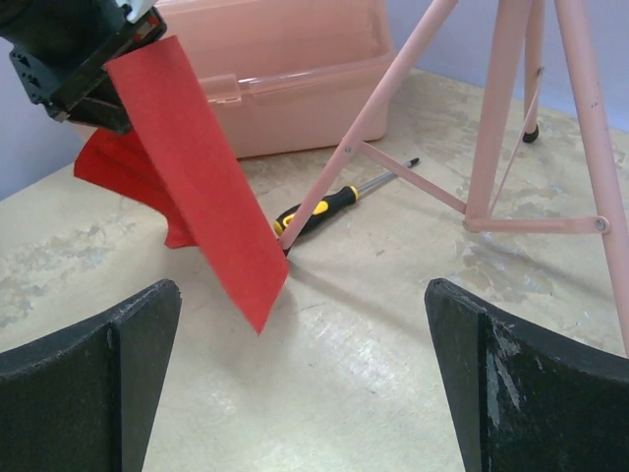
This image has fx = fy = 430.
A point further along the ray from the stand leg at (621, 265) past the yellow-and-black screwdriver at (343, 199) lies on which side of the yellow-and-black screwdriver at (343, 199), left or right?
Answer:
left
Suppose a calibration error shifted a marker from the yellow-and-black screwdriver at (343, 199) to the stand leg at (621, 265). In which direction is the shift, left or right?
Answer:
right
